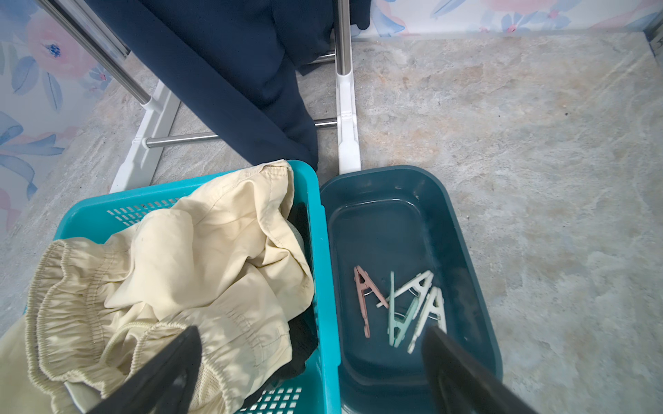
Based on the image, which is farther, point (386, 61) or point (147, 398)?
point (386, 61)

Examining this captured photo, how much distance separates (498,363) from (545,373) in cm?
9.8

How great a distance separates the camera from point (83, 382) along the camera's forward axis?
0.191m

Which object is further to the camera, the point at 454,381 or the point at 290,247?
the point at 290,247

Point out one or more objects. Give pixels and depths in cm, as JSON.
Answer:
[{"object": "dark bin", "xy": [384, 238], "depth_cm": 33.1}, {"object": "teal basket", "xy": [322, 250], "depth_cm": 23.7}]

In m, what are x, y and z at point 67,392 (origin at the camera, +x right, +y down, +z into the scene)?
(-0.199, 0.138, 0.184)

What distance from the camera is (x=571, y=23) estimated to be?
431 millimetres

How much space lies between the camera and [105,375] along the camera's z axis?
188 millimetres

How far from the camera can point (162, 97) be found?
0.478m

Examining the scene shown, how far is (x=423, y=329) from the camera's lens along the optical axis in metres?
0.280

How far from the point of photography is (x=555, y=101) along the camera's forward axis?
376 millimetres

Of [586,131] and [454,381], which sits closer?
[454,381]

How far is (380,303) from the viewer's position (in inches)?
11.59

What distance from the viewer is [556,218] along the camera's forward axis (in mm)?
309

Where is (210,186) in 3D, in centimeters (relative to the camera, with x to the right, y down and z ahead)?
(-12.7, -2.3, 27.5)

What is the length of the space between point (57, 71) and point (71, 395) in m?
0.732

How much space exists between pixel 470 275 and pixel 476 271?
2.99 inches

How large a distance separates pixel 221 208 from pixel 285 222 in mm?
79
